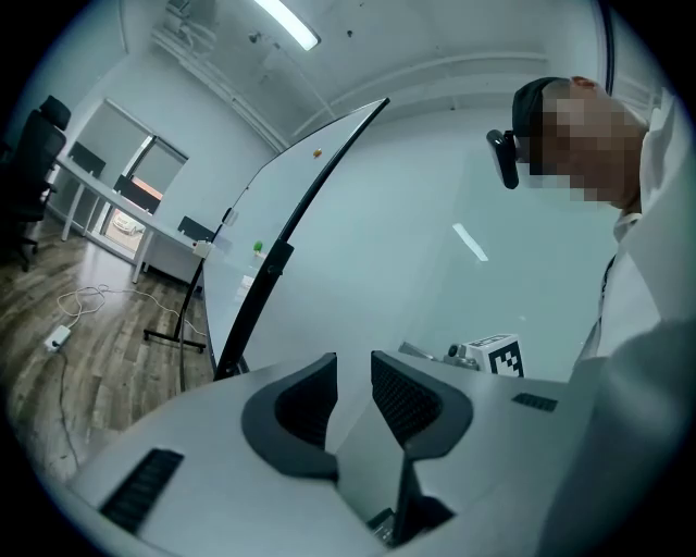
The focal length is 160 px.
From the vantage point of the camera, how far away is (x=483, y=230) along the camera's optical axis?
0.638 metres

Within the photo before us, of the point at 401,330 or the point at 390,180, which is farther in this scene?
the point at 390,180

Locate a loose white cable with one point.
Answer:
[67,309]

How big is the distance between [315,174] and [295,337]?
104.1cm

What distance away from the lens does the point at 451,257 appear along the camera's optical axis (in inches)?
27.61

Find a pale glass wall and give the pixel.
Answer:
[435, 196]

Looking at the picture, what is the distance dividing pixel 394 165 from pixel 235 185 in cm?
250.0

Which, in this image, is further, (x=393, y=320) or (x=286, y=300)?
(x=286, y=300)

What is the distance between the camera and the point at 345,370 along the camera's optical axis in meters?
0.782

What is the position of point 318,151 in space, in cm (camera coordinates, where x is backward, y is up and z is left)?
(-42.6, 37.6, 9.5)

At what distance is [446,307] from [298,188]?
2.297ft

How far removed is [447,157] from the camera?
94.4cm

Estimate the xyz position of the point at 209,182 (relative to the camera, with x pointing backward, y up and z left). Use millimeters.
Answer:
(-1916, 1475, 2214)

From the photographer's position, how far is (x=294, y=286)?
1329mm

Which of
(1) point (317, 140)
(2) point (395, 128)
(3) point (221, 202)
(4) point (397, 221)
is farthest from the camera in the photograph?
(3) point (221, 202)

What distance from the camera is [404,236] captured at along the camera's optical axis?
923 millimetres

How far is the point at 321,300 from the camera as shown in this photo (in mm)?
1086

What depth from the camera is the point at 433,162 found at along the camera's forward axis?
1.013 meters

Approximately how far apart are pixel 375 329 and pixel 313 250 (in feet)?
2.874
